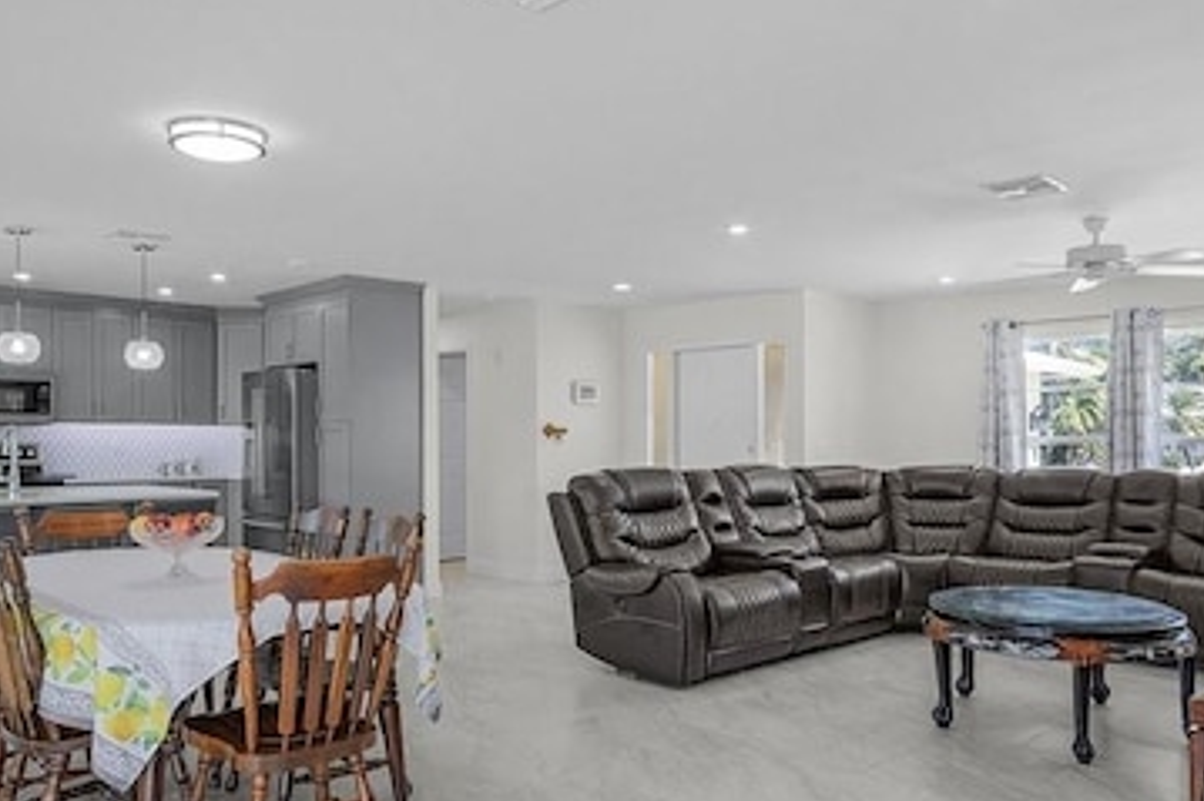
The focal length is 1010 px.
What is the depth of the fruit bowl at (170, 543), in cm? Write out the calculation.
Endpoints: (127, 527), (223, 527)
True span ≈ 33.7 cm
Span in the image = 223 − 127 = 96 px
Depth = focal length × true span / span in the image = 1010 × 33.7 / 96 = 354.6 cm
